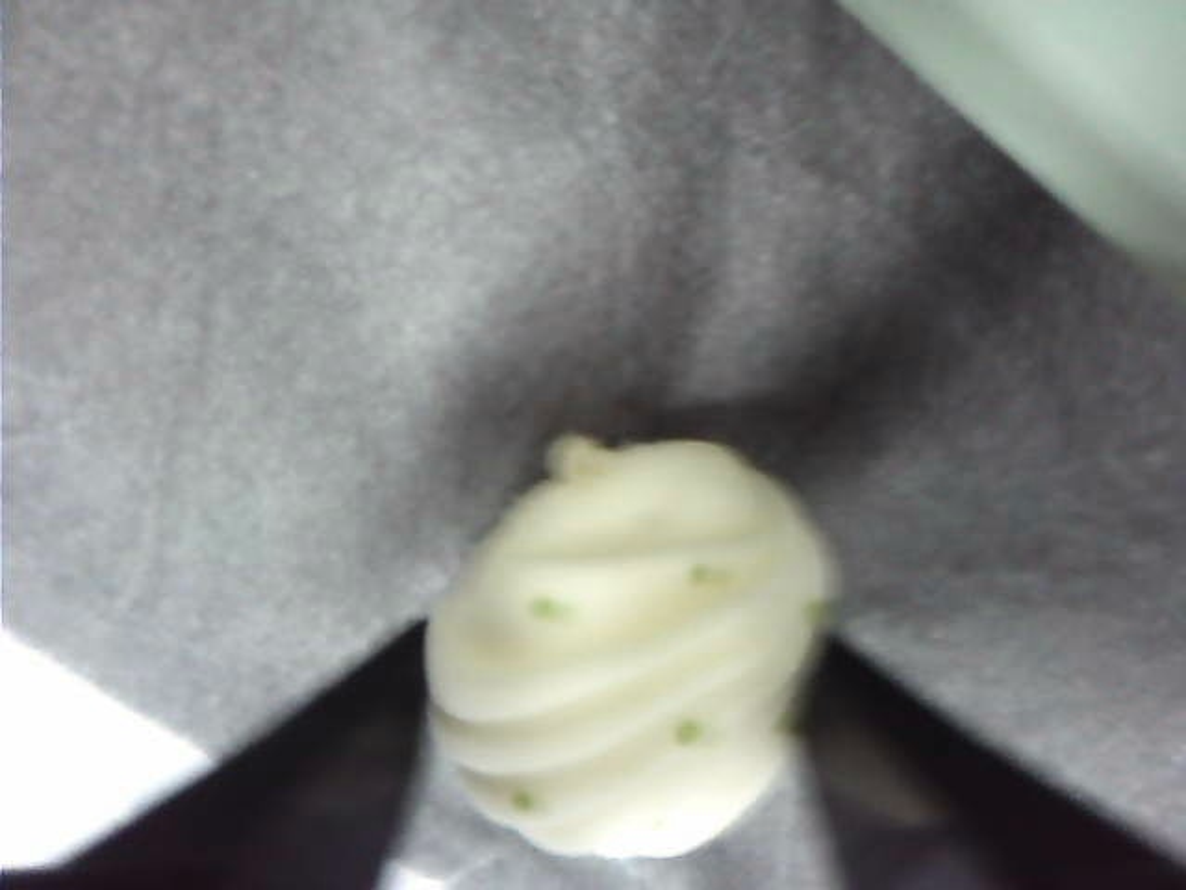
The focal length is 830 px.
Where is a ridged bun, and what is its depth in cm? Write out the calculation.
Pixel: (630, 649)
Opposite edges: (566, 856), (676, 442)
Apparent size = √((676 − 566)² + (856 − 442)²) = 428 px
True size ≈ 5.0 cm
Distance from the camera = focal length × true size / apparent size = 830 × 5.0 / 428 = 9.7 cm
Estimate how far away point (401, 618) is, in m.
0.133
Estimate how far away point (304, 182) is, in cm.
11.2
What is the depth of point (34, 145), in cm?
11.2
